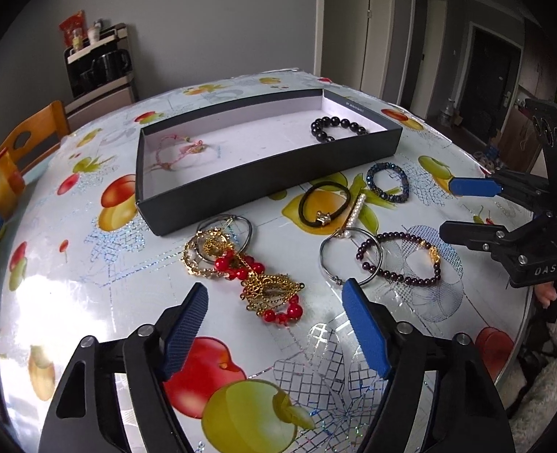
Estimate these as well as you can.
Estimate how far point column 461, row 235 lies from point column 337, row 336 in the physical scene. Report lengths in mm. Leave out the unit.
111
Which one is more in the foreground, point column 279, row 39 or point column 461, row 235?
point column 461, row 235
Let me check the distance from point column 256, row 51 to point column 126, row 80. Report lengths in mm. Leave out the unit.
877
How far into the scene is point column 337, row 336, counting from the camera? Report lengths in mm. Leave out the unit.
120
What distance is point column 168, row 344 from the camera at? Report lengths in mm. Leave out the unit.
66
